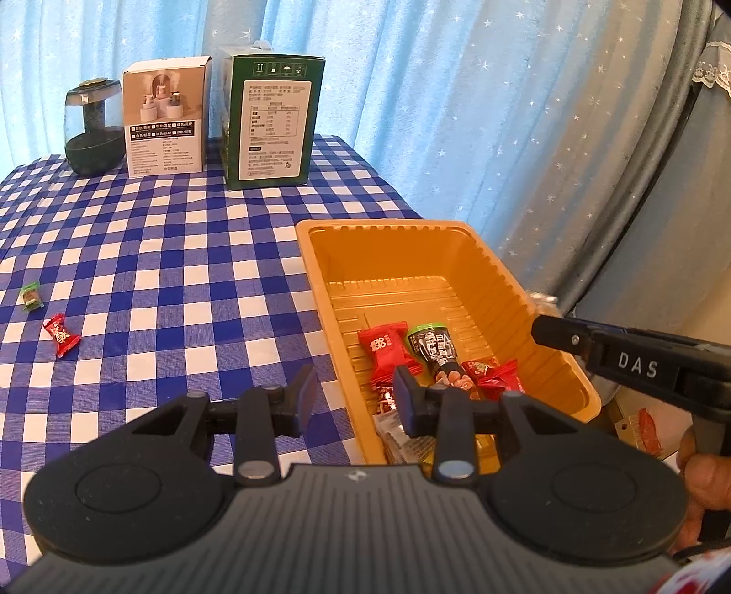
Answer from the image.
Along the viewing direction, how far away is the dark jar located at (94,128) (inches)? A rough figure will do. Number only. 16
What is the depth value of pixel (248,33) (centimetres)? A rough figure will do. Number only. 52
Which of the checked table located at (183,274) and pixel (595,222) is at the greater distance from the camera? pixel (595,222)
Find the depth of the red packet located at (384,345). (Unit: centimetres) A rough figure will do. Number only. 29
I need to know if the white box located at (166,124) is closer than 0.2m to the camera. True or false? false
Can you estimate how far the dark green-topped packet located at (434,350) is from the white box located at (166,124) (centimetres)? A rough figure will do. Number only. 50
